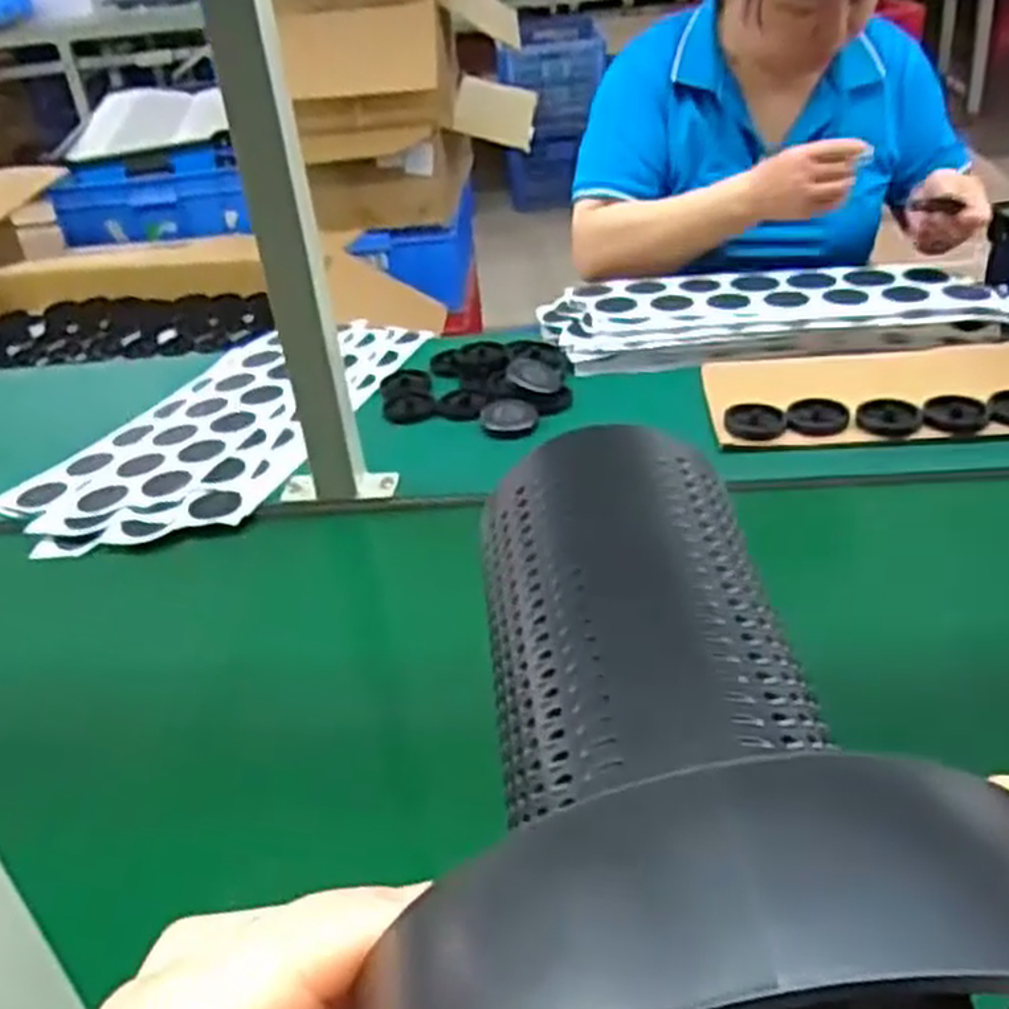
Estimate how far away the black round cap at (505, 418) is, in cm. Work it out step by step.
Endpoints: (478, 418), (539, 418)
Real size ≈ 5.7 cm
Size in pixels = 539 - 478 = 61 px
Focal length ≈ 1000 px
Distance = focal length * real size / size in pixels = 1000 * 5.7 / 61 = 93.4 cm
